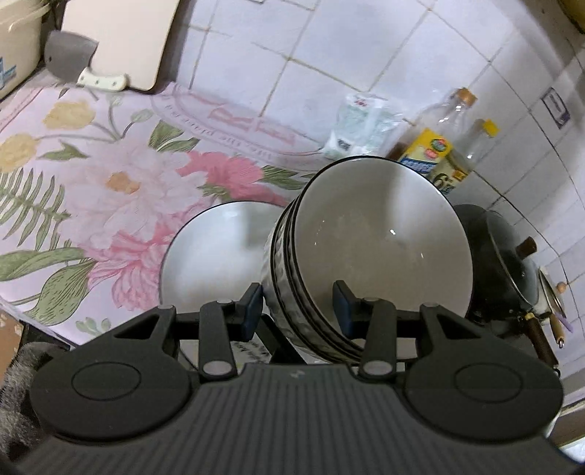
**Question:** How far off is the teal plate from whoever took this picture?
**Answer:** I'd need a view that shows the teal plate, and this one doesn't.

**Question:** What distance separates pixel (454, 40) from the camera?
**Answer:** It's about 31.7 cm away.

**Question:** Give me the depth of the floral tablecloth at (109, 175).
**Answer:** That's 28.4 cm.

